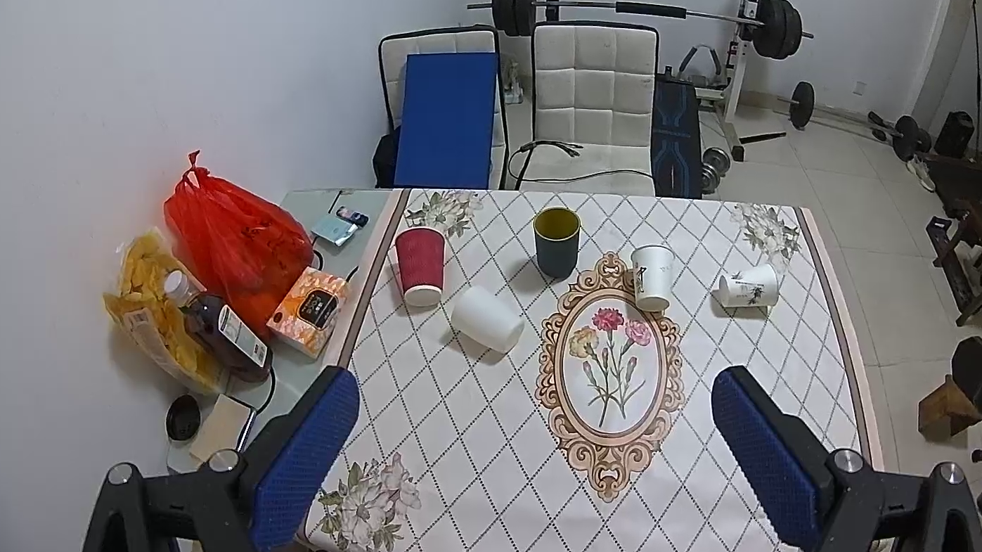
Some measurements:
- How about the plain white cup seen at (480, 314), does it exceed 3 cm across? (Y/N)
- Y.
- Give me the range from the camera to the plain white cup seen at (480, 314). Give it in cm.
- About 60.8 cm.
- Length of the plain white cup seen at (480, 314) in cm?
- About 10.3 cm.
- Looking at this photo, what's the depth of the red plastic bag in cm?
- About 60.1 cm.
